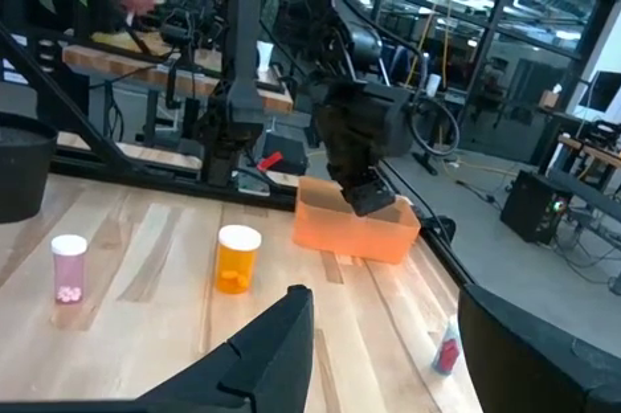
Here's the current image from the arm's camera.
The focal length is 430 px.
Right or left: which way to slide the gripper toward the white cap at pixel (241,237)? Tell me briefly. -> Left, I think.
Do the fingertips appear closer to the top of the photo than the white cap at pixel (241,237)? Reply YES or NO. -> NO.
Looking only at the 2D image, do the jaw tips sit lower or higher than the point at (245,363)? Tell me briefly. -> In the 2D image, the jaw tips appear higher than the point at (245,363).
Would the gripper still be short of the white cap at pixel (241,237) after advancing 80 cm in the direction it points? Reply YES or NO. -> NO
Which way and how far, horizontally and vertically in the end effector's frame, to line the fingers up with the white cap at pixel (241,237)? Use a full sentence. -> It's 13.4 cm left and 11.2 cm down in the gripper's frame.
